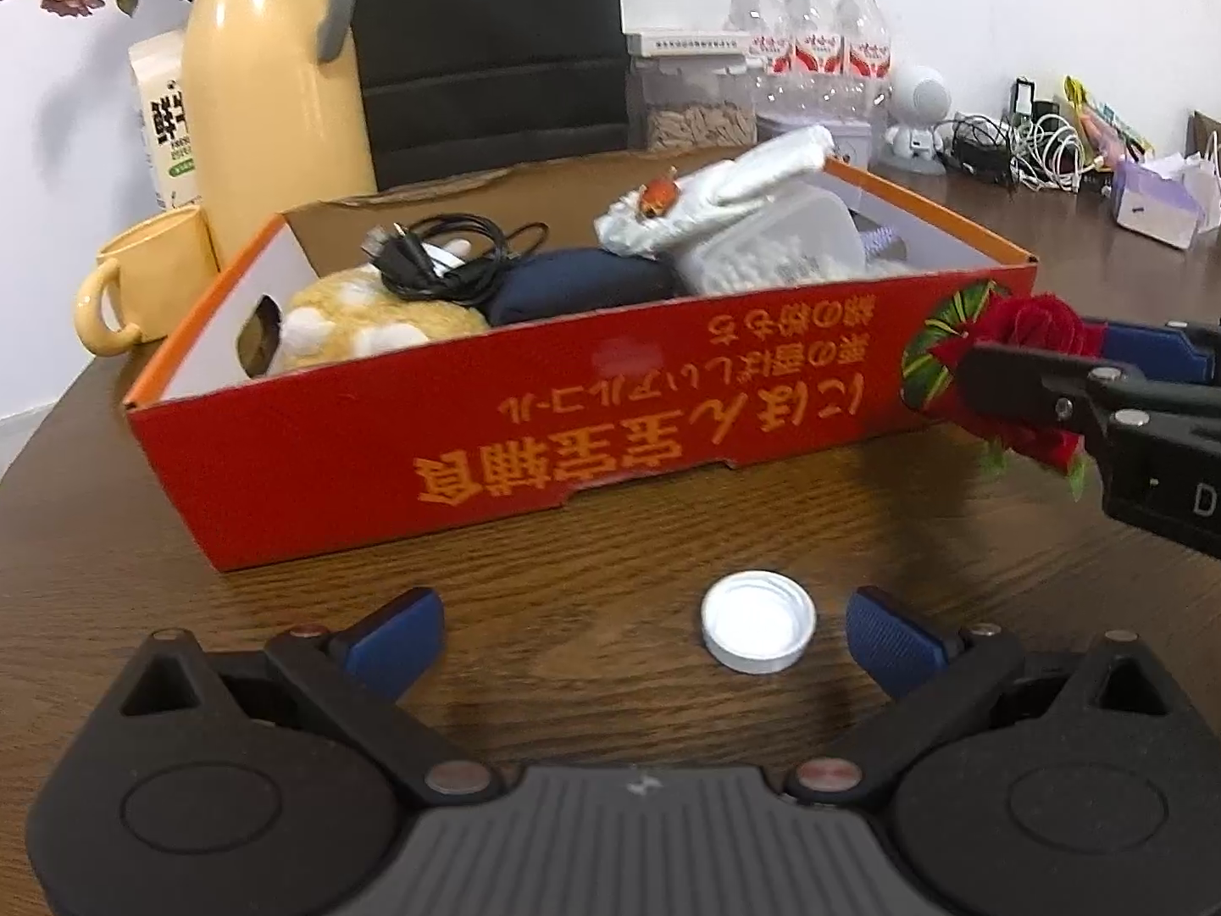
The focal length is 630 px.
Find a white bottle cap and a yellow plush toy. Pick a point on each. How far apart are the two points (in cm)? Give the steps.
White bottle cap: pixel (757, 621), depth ≈ 16.2 cm
Yellow plush toy: pixel (370, 316), depth ≈ 22.7 cm
Difference in the image plane ≈ 16.7 cm
Depth difference = 22.7 − 16.2 = 6.5 cm
Total distance = √(difference in the image plane² + depth difference²) = √(16.7² + 6.5²) = 17.9 cm
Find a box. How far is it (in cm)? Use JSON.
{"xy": [514, 447], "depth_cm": 18.9}
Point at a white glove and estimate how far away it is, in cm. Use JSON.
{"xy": [734, 189], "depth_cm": 21.1}
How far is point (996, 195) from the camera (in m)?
0.587
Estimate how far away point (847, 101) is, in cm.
60.4
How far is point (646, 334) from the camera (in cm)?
17.7
